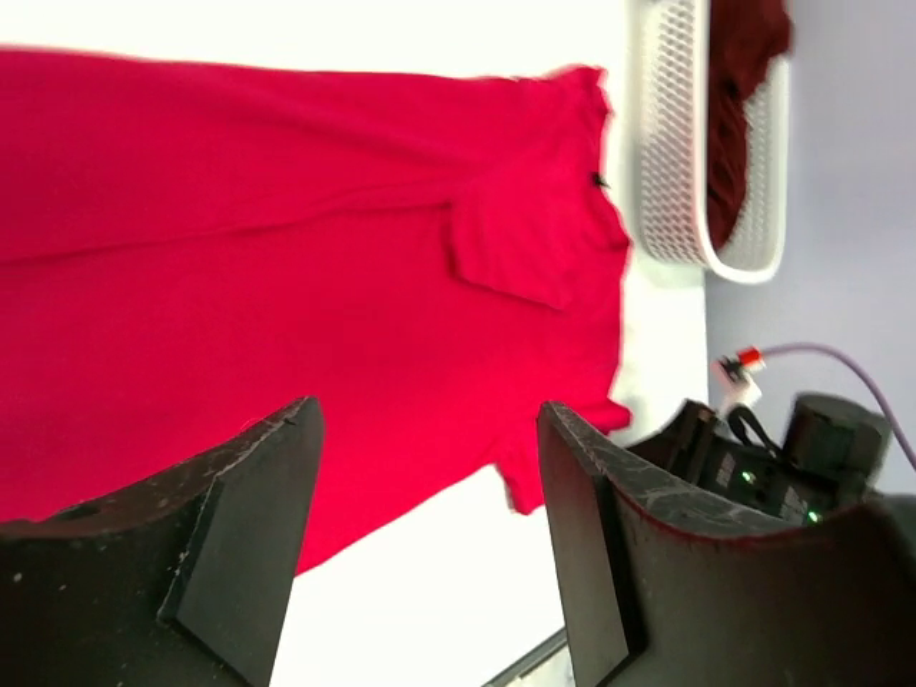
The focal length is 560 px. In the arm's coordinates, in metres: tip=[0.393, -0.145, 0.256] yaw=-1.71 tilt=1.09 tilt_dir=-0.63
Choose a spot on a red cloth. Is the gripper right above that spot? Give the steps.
Red cloth: at (236, 242)
Going straight down, the gripper lands at: (165, 380)
Gap right in the picture ≈ 0.040 m
Gap up in the picture ≈ 0.084 m
Picture right, in the arm's axes = (cos(yaw), sin(yaw)) = (cos(-1.71), sin(-1.71)) = (-0.139, -0.990)
Picture up, in the arm's axes = (-sin(yaw), cos(yaw)) = (0.990, -0.139)
Move = gap right · picture right + gap up · picture up = 0.040 · (-0.139, -0.990) + 0.084 · (0.990, -0.139) = (0.078, -0.051) m
Goal = tip + move = (0.393, -0.145) + (0.078, -0.051) = (0.471, -0.196) m
Length of the move = √(0.078² + (-0.051)²) = 0.093 m
Lined up (within 0.02 m)? 0.093 ≥ 0.02, so no
